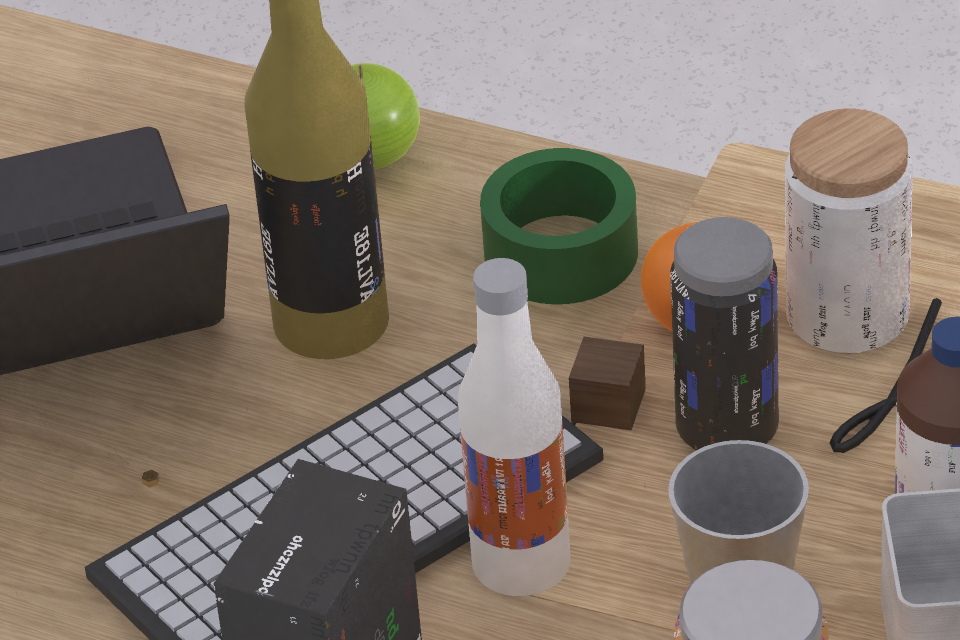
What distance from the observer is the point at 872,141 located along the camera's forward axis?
2.361 meters

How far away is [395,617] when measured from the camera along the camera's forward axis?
217.4 centimetres

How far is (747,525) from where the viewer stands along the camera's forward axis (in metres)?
2.286

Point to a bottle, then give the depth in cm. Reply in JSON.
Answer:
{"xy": [512, 444], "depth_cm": 220.7}

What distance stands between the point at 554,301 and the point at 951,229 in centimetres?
26.9

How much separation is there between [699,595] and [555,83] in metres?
1.584

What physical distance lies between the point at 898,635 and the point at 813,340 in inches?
11.70

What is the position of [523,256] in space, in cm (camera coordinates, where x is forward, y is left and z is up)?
(246.6, -2.8, 4.1)

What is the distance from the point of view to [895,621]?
219.0 cm

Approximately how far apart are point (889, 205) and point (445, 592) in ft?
1.195

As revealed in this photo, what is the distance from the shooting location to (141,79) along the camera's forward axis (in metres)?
2.689

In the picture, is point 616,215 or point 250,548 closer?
point 250,548

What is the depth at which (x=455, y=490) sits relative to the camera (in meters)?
2.340

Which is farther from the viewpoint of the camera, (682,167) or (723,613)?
(682,167)

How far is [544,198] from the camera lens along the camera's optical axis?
2.540 meters

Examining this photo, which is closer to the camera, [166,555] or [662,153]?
[166,555]

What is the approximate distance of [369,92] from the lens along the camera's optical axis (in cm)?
255.6

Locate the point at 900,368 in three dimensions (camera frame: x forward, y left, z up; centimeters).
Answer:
(242.0, -26.7, -3.1)
